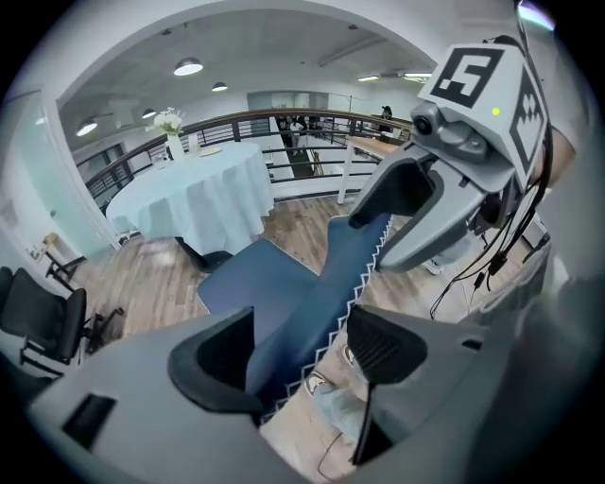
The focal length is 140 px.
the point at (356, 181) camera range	1936 millimetres.
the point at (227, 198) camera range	546 millimetres.
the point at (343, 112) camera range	1191 millimetres.
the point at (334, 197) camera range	1775 millimetres.
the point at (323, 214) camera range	1517 millimetres.
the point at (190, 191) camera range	414 millimetres.
